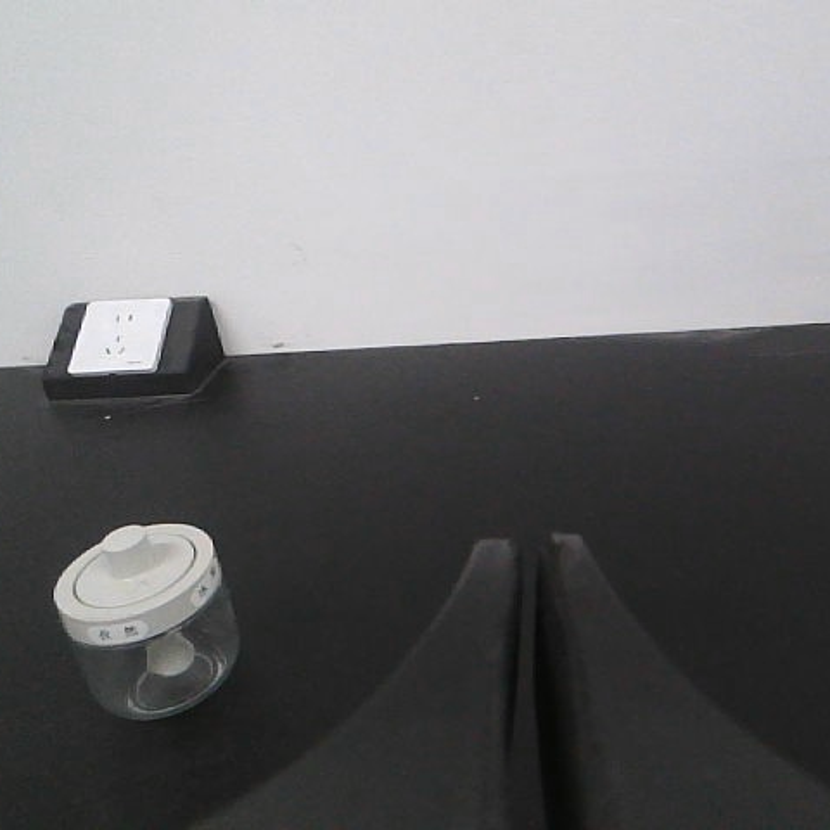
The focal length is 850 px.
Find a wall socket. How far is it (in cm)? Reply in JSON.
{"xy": [121, 332], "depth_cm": 85.6}
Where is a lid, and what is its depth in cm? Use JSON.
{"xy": [144, 580], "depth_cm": 44.7}
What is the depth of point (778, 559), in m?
0.556
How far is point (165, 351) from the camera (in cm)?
84.4
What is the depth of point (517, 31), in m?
0.761
